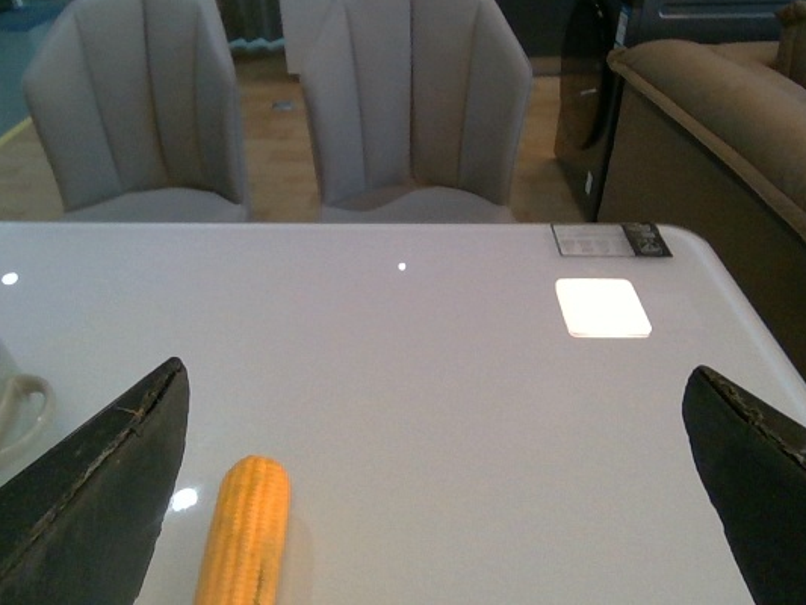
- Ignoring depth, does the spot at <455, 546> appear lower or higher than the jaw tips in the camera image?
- In the camera image, the spot at <455, 546> appears lower than the jaw tips.
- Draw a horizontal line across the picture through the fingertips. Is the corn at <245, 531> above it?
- No.
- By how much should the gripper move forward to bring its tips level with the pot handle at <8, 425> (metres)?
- 0.195 metres.
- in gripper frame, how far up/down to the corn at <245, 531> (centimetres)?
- The gripper's vertical error to the corn at <245, 531>, expressed in its own frame, is 27.3 centimetres down.
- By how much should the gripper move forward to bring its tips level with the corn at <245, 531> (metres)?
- 0.161 metres.
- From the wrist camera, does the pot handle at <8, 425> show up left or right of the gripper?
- Going by the photo, left.
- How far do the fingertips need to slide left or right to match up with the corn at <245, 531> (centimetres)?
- Maybe 9.7 centimetres to the left.
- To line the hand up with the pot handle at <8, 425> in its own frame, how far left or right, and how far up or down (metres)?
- It's 0.248 metres to the left and 0.217 metres down in the gripper's frame.
